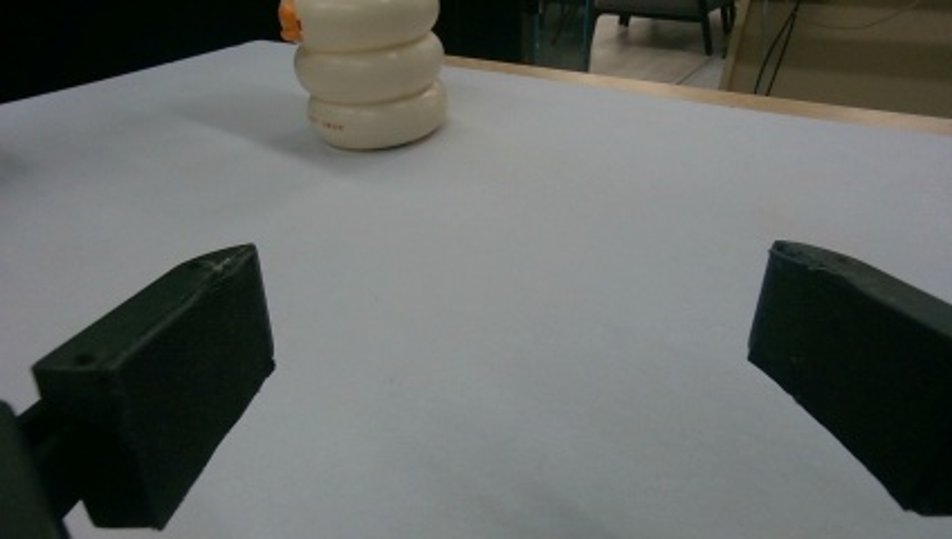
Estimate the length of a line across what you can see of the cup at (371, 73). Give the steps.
Physical span ≈ 9.6 cm
Opposite edges: (297, 76), (441, 71)
Span in pixels = √((441 − 297)² + (76 − 71)²) = 144 px
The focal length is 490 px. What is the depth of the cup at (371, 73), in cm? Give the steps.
Distance = focal length × physical span / span in pixels = 490 × 9.6 / 144 = 32.7 cm
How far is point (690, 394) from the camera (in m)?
0.166
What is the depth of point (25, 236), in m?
0.276
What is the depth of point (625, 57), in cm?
308.3
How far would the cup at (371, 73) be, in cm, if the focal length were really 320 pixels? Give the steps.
Distance = focal length × physical span / span in pixels = 320 × 9.6 / 144 = 21.3 cm
